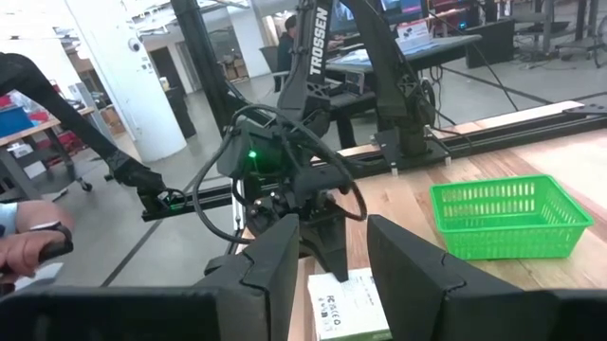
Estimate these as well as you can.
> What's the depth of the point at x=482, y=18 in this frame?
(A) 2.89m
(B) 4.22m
(B)
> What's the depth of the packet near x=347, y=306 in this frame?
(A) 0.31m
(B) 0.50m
(A)
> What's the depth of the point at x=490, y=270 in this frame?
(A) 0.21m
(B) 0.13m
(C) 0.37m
(C)
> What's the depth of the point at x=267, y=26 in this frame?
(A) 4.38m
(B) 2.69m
(A)
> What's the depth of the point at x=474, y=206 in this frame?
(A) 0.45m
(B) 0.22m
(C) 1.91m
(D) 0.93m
(A)
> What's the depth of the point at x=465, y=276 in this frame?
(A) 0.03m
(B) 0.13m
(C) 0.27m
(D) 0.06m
(D)
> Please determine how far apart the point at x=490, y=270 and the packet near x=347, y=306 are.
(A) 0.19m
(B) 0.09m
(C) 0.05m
(A)
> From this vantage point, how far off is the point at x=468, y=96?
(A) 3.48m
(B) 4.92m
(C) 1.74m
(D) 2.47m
(A)
